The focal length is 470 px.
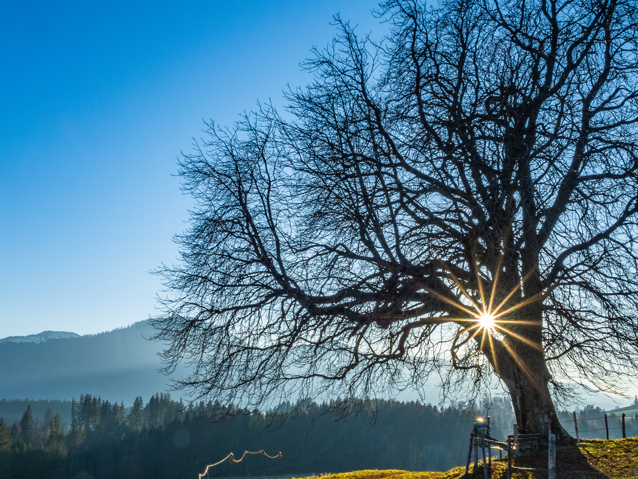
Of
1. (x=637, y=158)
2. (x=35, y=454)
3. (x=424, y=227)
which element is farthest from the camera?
(x=35, y=454)

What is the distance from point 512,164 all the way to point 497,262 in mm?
2438

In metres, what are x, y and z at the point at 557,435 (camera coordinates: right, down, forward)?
(7.92, 6.53, 15.36)

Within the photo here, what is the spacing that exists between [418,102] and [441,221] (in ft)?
11.4

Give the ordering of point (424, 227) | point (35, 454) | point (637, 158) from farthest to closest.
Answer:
point (35, 454), point (424, 227), point (637, 158)

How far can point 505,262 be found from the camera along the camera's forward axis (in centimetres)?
1219

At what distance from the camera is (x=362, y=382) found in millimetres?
13539

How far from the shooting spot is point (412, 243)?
1368cm

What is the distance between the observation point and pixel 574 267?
12.3 metres

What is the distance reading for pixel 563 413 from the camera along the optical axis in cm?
1444

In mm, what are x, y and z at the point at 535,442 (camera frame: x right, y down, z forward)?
(6753, 6358, 14353)

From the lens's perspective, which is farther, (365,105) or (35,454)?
(35,454)

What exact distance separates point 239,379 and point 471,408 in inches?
261

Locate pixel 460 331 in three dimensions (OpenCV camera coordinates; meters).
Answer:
(4.27, 2.79, 14.03)

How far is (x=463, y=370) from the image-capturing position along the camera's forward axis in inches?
579

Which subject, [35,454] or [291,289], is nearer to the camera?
[291,289]

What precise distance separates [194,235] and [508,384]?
1106 centimetres

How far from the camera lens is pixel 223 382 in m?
11.9

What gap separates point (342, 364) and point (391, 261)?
11.3ft

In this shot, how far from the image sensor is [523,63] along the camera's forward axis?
1281 cm

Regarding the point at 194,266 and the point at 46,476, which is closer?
the point at 194,266

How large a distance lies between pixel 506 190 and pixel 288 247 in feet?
18.6

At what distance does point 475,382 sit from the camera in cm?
1446
